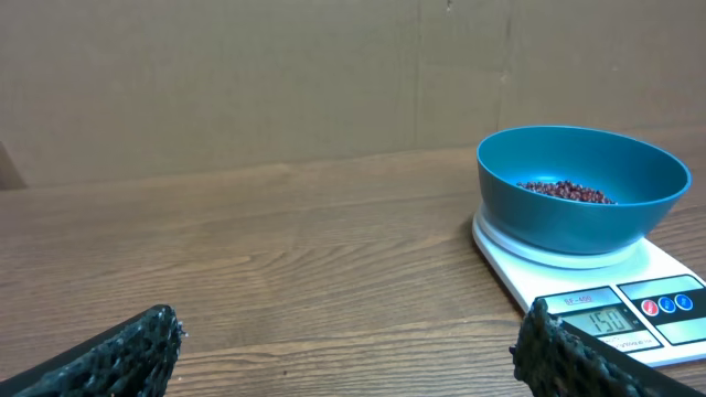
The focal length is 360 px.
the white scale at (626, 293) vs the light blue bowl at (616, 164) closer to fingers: white scale
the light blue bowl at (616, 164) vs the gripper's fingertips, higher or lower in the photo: higher
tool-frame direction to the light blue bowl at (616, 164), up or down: down
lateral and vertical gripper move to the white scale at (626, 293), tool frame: right by 22.1 cm, down by 12.3 cm
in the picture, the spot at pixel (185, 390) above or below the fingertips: below
